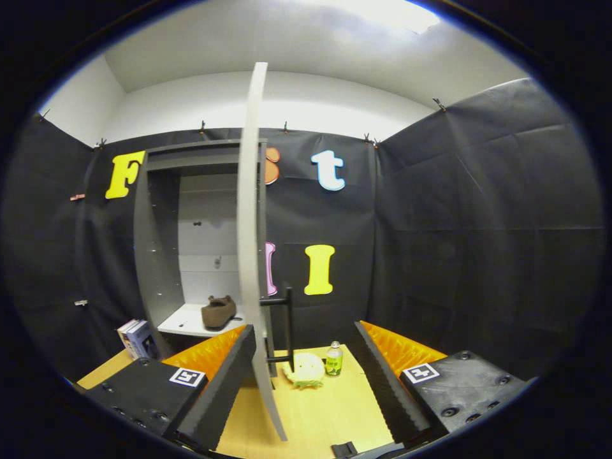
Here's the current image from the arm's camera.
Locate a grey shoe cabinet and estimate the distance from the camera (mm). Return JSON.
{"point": [159, 255], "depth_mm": 563}

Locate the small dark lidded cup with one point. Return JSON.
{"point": null}

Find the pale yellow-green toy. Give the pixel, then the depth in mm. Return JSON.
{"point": [306, 371], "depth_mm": 577}

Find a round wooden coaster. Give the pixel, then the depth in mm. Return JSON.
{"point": null, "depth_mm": null}

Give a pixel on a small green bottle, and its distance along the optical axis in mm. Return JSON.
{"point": [334, 359], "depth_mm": 611}

